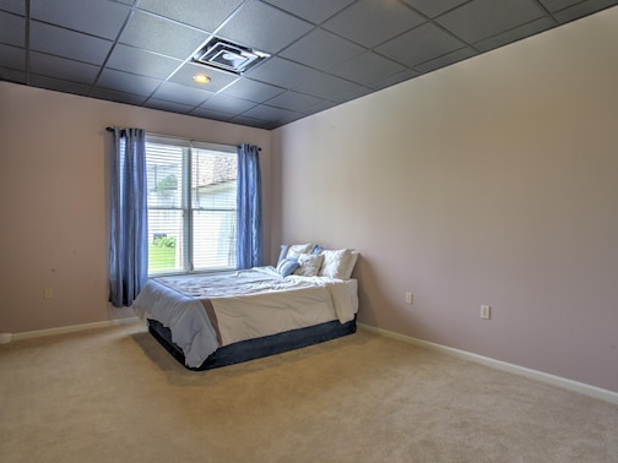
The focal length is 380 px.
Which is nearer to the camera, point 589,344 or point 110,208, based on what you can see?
point 589,344

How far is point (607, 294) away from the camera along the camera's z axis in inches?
104

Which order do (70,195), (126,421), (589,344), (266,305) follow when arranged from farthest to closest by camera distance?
1. (70,195)
2. (266,305)
3. (589,344)
4. (126,421)

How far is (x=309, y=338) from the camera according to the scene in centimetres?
374

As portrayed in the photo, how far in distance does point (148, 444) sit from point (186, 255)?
323 centimetres

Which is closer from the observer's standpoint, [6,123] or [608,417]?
[608,417]

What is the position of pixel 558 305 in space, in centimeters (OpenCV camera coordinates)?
(187, 56, 287)

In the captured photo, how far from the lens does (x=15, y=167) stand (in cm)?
386

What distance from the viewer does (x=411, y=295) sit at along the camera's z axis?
3857 mm

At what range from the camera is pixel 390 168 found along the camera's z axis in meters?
4.04

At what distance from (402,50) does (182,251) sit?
3634 millimetres

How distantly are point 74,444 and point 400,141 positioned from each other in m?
3.61

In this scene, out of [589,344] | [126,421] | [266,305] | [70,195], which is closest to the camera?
[126,421]

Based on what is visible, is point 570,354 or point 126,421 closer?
point 126,421

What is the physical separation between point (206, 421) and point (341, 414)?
2.75 ft

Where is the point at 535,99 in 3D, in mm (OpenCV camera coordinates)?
(1767, -1033, 2955)

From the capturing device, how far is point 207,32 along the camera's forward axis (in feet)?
9.43

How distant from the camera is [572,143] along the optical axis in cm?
277

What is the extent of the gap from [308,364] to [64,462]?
1829 millimetres

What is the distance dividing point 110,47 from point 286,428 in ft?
10.5

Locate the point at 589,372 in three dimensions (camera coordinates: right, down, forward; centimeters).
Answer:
(199, 101, 273)

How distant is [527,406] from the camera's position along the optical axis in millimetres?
2559

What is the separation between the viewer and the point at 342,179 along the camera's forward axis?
462cm
